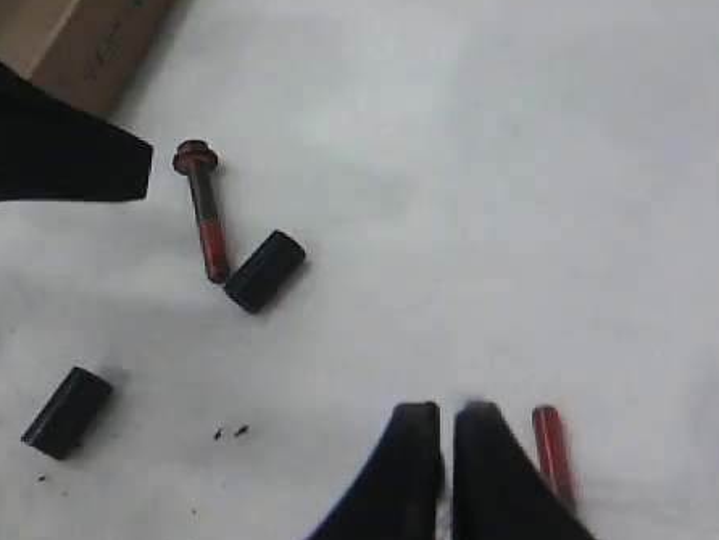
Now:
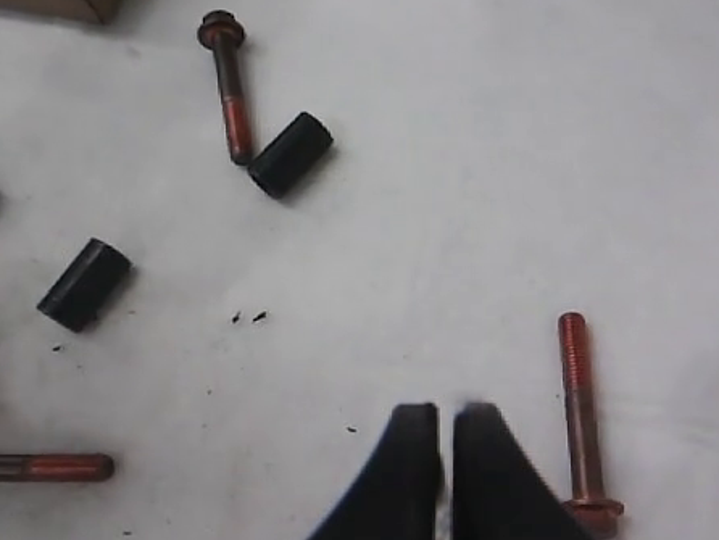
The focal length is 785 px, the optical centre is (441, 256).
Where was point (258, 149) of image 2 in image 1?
[234, 267]
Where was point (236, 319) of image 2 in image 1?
[218, 436]
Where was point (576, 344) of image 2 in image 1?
[551, 435]
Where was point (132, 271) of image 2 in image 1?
[114, 396]
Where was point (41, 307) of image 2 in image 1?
[25, 438]
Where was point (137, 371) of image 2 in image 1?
[122, 496]
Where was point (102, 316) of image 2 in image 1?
[85, 443]
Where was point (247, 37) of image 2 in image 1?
[220, 163]
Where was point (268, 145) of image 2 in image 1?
[243, 264]
